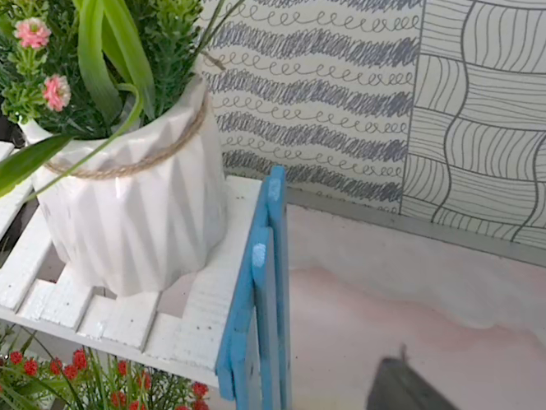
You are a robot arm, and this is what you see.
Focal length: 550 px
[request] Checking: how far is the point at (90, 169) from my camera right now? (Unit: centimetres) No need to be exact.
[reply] About 21 cm
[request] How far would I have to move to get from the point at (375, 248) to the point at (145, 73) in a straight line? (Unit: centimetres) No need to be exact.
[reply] About 49 cm
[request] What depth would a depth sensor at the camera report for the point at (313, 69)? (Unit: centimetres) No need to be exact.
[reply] About 59 cm
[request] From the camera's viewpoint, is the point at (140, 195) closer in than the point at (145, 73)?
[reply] No
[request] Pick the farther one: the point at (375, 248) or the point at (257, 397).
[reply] The point at (375, 248)
